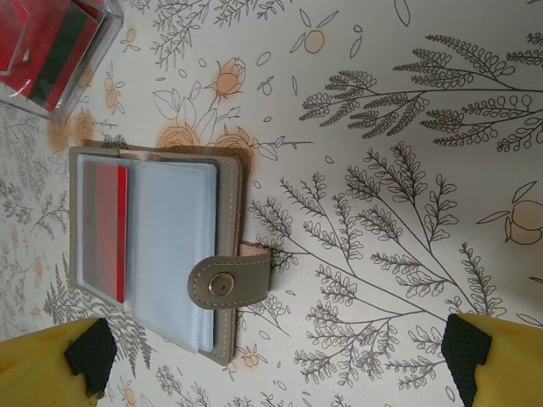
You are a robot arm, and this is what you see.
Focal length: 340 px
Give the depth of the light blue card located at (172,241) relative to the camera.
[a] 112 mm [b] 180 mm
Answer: [b]
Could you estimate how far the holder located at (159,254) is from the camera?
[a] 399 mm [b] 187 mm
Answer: [b]
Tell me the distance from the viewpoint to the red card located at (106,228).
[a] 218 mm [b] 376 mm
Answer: [a]
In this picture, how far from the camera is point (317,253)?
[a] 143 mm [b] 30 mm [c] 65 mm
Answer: [a]
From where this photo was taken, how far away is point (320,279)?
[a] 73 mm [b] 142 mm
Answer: [b]
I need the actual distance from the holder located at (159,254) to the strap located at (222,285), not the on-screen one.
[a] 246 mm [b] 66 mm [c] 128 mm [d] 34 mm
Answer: [b]
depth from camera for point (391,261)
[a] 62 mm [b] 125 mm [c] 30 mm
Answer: [b]
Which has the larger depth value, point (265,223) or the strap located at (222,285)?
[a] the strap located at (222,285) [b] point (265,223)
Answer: [b]
